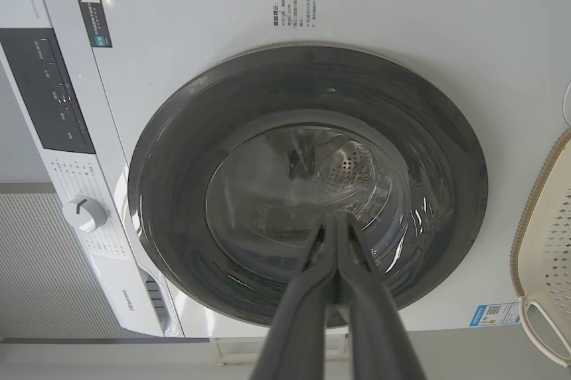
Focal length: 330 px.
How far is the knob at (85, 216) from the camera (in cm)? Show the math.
Real size ≈ 5.0 cm
Endpoints: (73, 198), (95, 229)
Size in the image = √((95 − 73)² + (229 − 198)²) = 38 px
Distance from the camera = focal length × real size ÷ size in the image = 330 × 5.0 ÷ 38 = 43.4 cm
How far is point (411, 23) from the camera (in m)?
0.340
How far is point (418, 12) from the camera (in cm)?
33.5
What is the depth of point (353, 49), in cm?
35.0
